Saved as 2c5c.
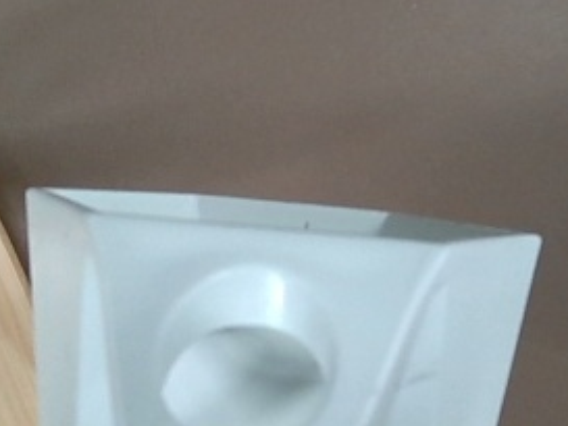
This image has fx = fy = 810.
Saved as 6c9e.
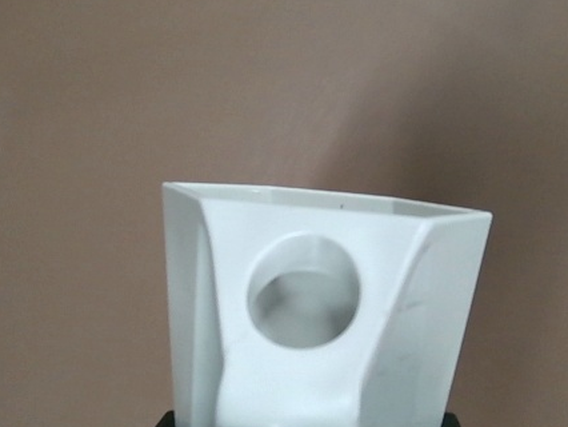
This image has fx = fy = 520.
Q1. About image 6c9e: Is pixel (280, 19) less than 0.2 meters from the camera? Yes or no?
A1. no

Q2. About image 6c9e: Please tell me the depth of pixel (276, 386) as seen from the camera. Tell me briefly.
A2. Close to 0.100 meters.

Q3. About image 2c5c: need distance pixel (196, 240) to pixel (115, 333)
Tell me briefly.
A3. Looks like 0.016 meters.

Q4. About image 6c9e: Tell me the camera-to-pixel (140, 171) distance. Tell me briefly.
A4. That's 0.538 meters.

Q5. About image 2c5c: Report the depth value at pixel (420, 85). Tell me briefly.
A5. It's 0.402 meters away.

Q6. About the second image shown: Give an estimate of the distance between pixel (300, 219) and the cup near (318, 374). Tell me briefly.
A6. ~0.031 meters

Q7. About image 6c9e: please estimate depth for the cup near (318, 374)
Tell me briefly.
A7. Its depth is about 0.100 meters.

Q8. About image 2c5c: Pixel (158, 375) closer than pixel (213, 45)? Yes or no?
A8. yes

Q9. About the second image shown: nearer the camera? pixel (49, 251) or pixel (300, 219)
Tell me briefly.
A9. That would be pixel (300, 219).

